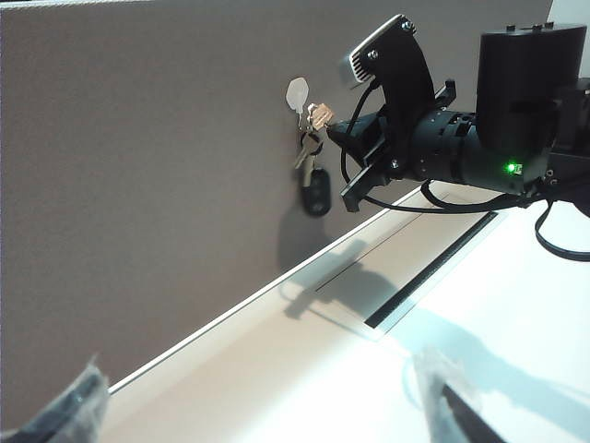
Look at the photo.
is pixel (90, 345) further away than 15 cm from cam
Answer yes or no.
yes

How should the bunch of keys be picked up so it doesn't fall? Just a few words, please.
Grip it firmly by the ring.

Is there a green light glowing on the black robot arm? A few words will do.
Yes, it's glowing green.

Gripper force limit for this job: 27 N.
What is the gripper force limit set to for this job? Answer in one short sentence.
The gripper force limit is 27 N.

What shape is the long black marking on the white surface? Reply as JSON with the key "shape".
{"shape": "thin straight strip"}

